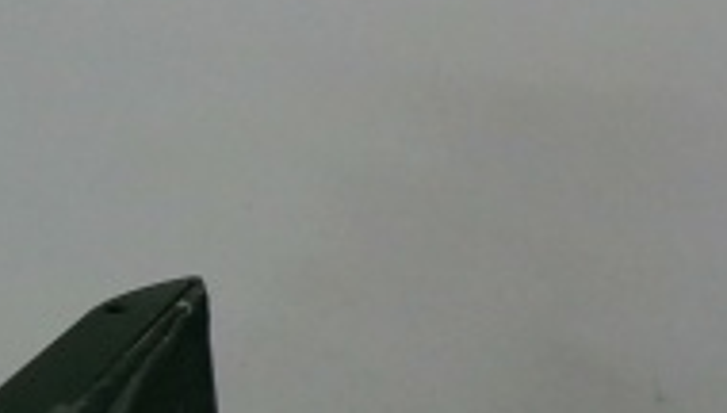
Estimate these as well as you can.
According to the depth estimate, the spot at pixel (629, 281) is 0.150 m from the camera.
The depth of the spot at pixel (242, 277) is 0.168 m.
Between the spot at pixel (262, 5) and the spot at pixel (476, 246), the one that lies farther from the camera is the spot at pixel (262, 5).
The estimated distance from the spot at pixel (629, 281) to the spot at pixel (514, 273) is 0.022 m.
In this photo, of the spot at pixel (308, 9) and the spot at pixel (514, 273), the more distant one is the spot at pixel (308, 9).
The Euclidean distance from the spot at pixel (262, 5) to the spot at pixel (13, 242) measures 0.080 m.
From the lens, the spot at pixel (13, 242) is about 0.185 m away.
